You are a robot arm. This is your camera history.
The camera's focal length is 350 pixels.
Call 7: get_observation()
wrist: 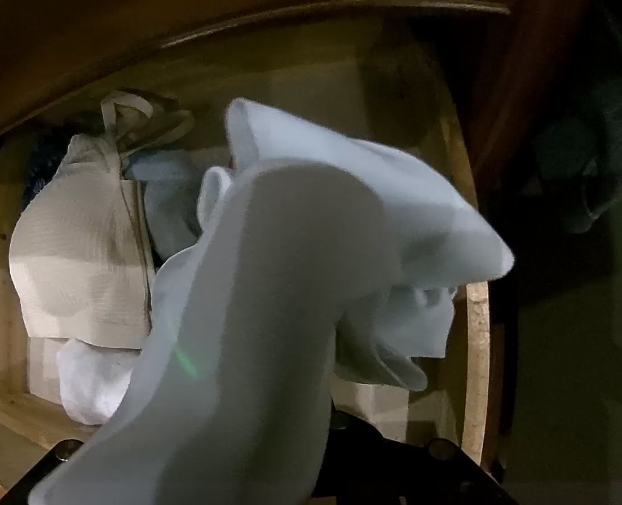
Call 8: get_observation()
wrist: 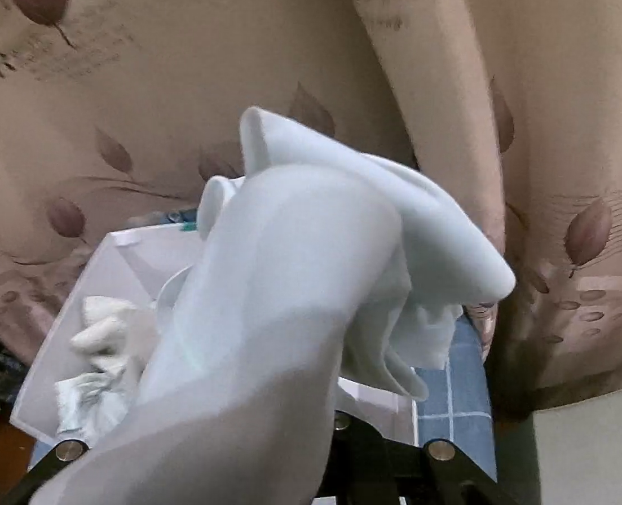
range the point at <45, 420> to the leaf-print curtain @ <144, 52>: 38.6cm
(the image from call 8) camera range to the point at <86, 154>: 42.9cm
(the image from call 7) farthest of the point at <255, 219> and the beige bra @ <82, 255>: the beige bra @ <82, 255>
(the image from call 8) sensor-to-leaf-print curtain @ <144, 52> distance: 30.6cm
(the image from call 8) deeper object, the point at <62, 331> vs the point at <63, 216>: the point at <63, 216>
